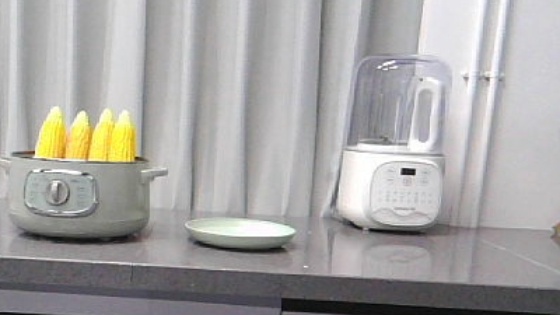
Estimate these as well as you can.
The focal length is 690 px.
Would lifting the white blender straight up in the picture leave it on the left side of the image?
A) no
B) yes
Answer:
A) no
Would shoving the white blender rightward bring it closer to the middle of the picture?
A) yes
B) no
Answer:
B) no
